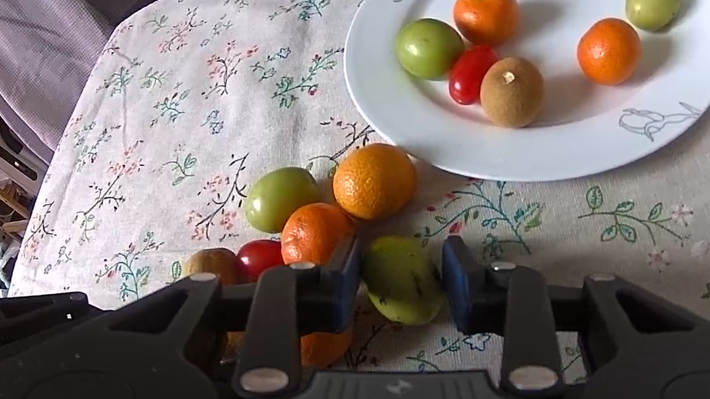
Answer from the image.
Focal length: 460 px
Question: Viewed in portrait after a clockwise quarter-turn, does the small red tomato located at [466, 73] lie toward the bottom or top?
a. top
b. bottom
Answer: b. bottom

Question: If the image were rotated by two quarter turns, would the small red tomato located at [466, 73] sit on the left or right?
a. right
b. left
Answer: b. left

